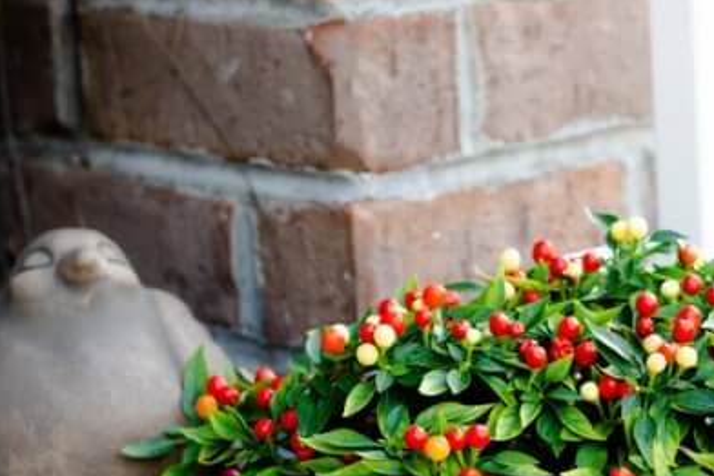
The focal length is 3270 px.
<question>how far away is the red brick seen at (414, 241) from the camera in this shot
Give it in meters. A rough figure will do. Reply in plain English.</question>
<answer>About 1.3m from the camera.</answer>
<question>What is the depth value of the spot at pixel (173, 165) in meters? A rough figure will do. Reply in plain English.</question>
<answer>The spot at pixel (173, 165) sits about 1.4m away.</answer>
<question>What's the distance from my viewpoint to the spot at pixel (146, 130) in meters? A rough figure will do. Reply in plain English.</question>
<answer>It's about 1.4m away.</answer>
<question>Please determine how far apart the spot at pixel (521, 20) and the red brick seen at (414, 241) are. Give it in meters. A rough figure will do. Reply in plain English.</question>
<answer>Just about 0.1m.</answer>
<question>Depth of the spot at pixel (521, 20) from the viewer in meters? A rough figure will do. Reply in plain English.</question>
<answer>I'd estimate 1.3m.</answer>
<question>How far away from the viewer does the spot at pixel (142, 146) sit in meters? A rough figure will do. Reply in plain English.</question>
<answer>Around 1.4m.</answer>
